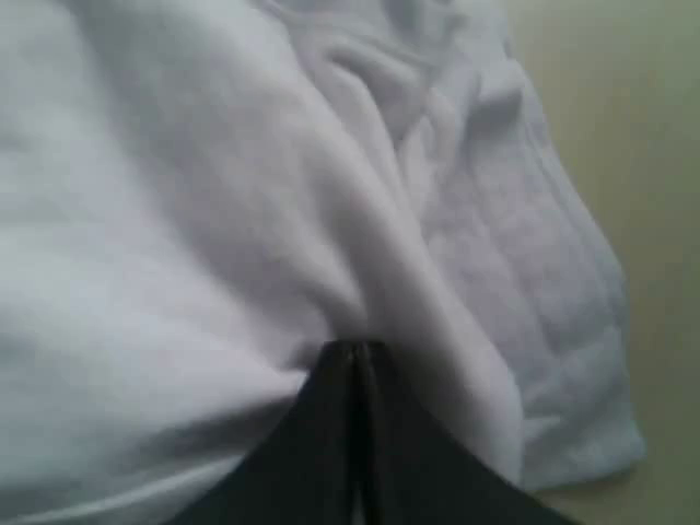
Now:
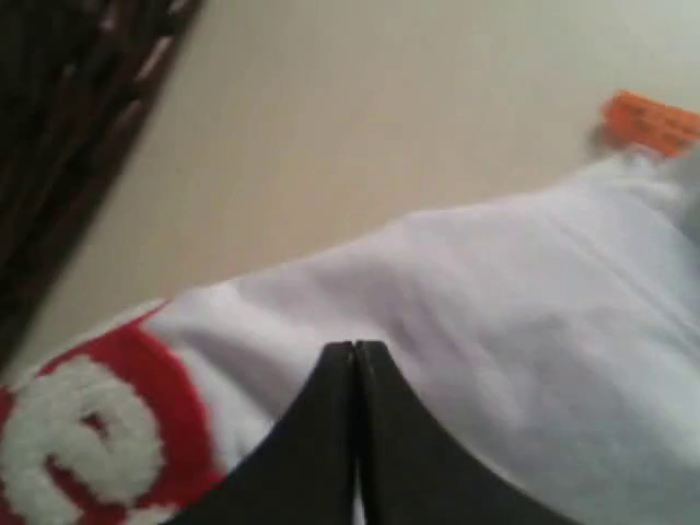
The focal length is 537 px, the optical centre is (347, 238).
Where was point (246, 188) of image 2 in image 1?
out of view
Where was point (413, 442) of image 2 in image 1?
on the gripper
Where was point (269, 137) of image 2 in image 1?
out of view
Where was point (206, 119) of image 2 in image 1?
out of view
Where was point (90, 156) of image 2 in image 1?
out of view
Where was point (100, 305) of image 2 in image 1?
out of view
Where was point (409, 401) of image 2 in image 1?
on the gripper
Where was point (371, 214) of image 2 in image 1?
out of view
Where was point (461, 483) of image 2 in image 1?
on the gripper
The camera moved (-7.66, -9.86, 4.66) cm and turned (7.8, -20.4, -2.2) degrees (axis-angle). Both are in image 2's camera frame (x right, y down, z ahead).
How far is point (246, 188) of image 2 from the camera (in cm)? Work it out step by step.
In image 1: out of view, so can't triangulate
Depth ≈ 20.2 cm
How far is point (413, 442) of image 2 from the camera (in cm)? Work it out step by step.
In image 1: it moves with the camera, so can't triangulate
Depth ≈ 7.6 cm
